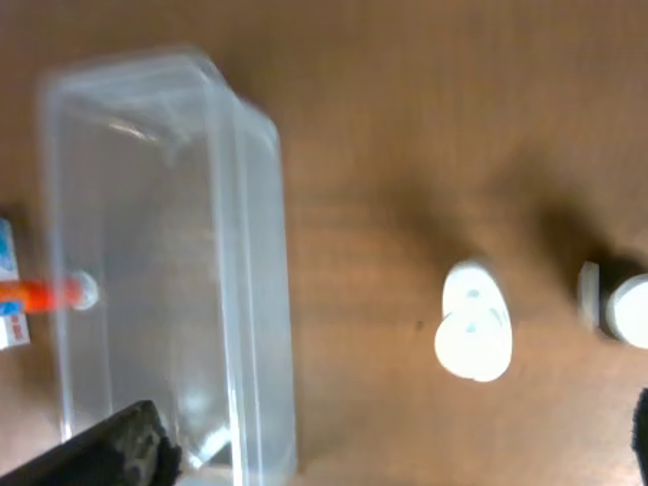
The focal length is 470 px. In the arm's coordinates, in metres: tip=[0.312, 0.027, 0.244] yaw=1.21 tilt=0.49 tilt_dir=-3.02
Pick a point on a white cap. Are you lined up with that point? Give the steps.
White cap: at (475, 330)
Where the gripper would land: (443, 337)
Error right in the picture ≈ 0.014 m
Error up in the picture ≈ 0.003 m
Picture right, in the arm's axes = (cos(yaw), sin(yaw)) = (cos(1.21), sin(1.21)) = (0.353, 0.936)
Picture up, in the arm's axes = (-sin(yaw), cos(yaw)) = (-0.936, 0.353)
Move = error right × picture right + error up × picture up = 0.014 × (0.353, 0.936) + 0.003 × (-0.936, 0.353) = (0.002, 0.014) m
New position = tip + move = (0.312, 0.027) + (0.002, 0.014) = (0.314, 0.041) m
Length of the move = √(0.002² + 0.014²) = 0.014 m
Lined up (within 0.02 m)? 0.014 < 0.02, so yes
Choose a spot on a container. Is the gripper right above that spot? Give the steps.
Container: at (162, 148)
Where the gripper would land: (443, 337)
Error right in the picture ≈ -0.260 m
Error up in the picture ≈ 0.128 m
Picture right, in the arm's axes = (cos(yaw), sin(yaw)) = (cos(1.21), sin(1.21)) = (0.353, 0.936)
Picture up, in the arm's axes = (-sin(yaw), cos(yaw)) = (-0.936, 0.353)
Move = error right × picture right + error up × picture up = -0.260 × (0.353, 0.936) + 0.128 × (-0.936, 0.353) = (-0.212, -0.198) m
New position = tip + move = (0.312, 0.027) + (-0.212, -0.198) = (0.100, -0.171) m
Length of the move = √((-0.212)² + (-0.198)²) = 0.290 m
Lined up (within 0.02 m)? 0.290 ≥ 0.02, so no
